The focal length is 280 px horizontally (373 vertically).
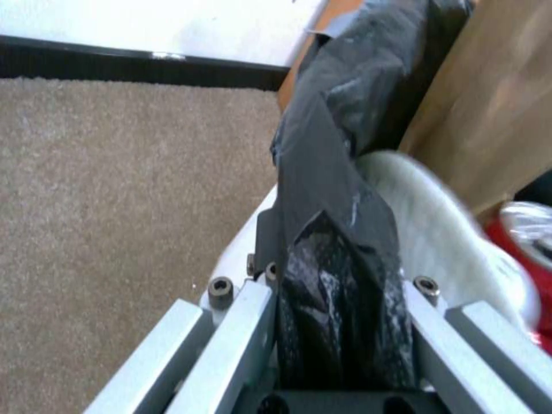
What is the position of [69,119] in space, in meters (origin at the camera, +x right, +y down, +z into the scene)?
(-0.308, -0.096, 0.414)

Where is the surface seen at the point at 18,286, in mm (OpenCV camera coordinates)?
(-305, 72, 329)

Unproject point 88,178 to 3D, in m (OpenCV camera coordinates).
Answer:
(-0.271, -0.030, 0.404)

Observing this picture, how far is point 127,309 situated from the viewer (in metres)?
0.379

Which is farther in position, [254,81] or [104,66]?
[254,81]

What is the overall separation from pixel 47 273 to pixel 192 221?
19.4 cm

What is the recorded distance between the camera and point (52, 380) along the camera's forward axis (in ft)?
1.047

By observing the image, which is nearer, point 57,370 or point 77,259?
point 57,370

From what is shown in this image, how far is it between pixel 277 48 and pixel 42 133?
16.53 inches

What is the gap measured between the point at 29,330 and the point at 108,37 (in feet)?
1.032

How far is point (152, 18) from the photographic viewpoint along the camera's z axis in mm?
423

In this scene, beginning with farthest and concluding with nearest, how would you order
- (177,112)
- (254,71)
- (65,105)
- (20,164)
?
(254,71)
(177,112)
(65,105)
(20,164)

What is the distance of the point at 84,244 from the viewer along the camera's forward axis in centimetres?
37.6

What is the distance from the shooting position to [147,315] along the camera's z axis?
1.275 feet

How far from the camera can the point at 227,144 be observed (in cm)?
55.2

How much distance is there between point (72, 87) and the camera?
16.95 inches

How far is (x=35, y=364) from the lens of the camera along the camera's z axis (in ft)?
1.037

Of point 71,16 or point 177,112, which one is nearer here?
point 71,16

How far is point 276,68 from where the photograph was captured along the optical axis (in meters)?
0.616

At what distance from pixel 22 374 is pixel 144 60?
0.364 m

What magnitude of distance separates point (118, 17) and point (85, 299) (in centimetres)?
29.9

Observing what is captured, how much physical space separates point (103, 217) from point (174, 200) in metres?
0.104

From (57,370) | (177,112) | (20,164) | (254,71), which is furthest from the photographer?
(254,71)
